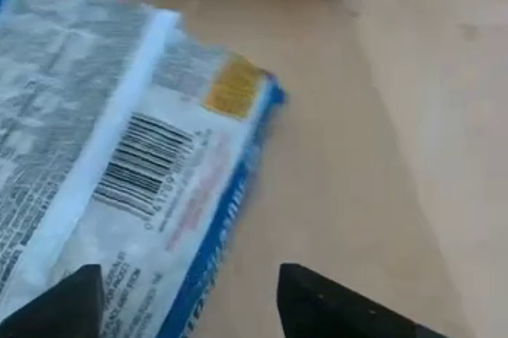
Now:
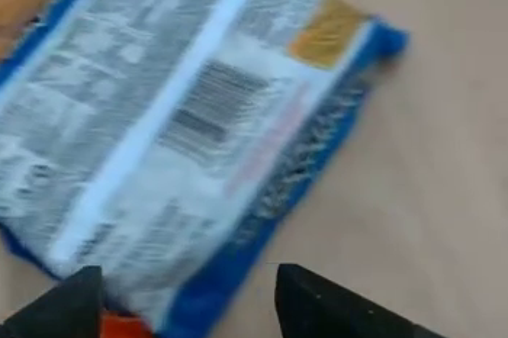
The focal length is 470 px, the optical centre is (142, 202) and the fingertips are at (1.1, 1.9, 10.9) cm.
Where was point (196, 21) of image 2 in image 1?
[113, 71]
